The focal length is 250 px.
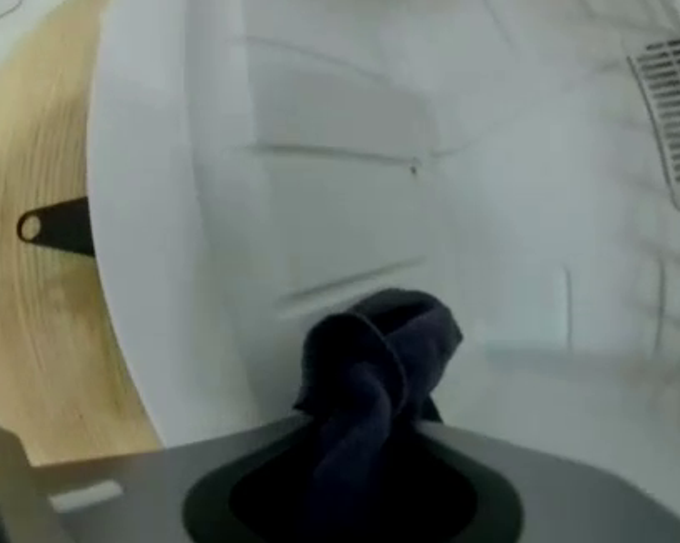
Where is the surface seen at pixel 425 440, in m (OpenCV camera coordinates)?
(0.029, 0.057, 0.071)

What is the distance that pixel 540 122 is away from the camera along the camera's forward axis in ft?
0.371

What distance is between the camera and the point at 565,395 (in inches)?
4.37

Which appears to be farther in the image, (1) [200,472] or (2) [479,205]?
(2) [479,205]

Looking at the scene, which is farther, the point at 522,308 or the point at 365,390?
the point at 522,308

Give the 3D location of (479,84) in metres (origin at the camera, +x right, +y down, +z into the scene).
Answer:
(0.090, -0.128, 0.134)

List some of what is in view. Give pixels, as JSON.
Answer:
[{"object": "dark blue cloth", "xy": [379, 355]}]

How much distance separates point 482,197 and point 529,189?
32 millimetres

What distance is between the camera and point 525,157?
126 millimetres

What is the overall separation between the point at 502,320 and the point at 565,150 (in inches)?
4.57

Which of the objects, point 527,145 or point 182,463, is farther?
point 527,145

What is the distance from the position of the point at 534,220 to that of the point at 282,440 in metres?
0.175

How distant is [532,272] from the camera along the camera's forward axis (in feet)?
0.440

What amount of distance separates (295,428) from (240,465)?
0.081 feet

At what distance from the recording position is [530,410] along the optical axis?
0.408ft

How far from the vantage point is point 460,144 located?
15.6cm

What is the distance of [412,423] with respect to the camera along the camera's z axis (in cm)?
8.4

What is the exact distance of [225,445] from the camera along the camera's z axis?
0.068 metres
